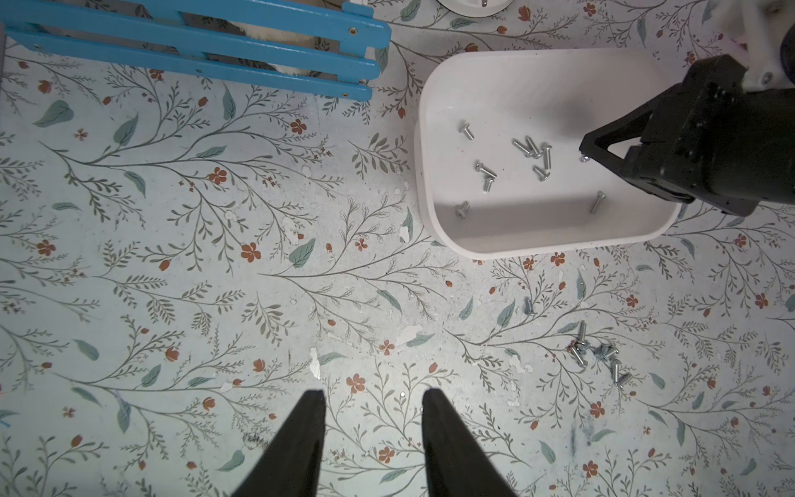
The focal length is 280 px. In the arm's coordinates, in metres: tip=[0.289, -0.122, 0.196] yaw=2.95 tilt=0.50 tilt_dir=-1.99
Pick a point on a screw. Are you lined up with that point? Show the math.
Screw: pixel (481, 168)
Spot straight below the gripper: (358, 302)
Offset right in the picture: about 0.130 m
Offset up in the picture: about 0.131 m
Picture right, in the arm's axes = (cos(yaw), sin(yaw)) = (cos(2.95), sin(2.95)) = (-0.982, 0.190)
Picture up, in the arm's axes = (-sin(yaw), cos(yaw)) = (-0.190, -0.982)
Move = offset right * picture right + offset up * picture up = 0.130 * (-0.982, 0.190) + 0.131 * (-0.190, -0.982) = (-0.153, -0.104) m
Target = tip + move = (0.289, -0.122) + (-0.153, -0.104) = (0.136, -0.226) m
Distance to move = sqrt((-0.153)^2 + (-0.104)^2) = 0.185 m
Lined up (within 0.02 m)? 0.185 >= 0.02, so no
